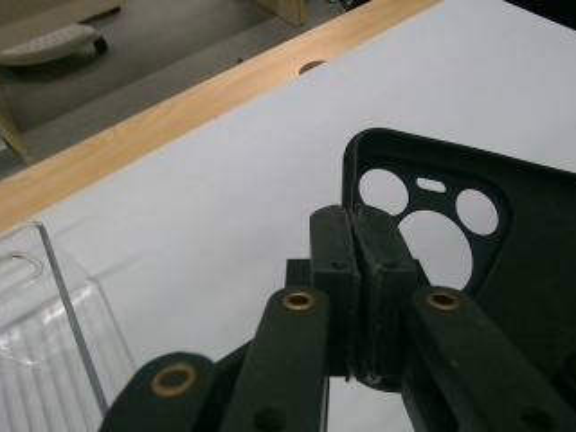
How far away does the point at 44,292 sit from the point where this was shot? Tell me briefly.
It's roughly 308 mm from the lens.

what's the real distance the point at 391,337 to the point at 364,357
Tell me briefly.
Roughly 9 mm.

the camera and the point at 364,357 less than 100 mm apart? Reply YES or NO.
YES

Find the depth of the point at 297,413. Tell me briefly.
Around 49 mm.

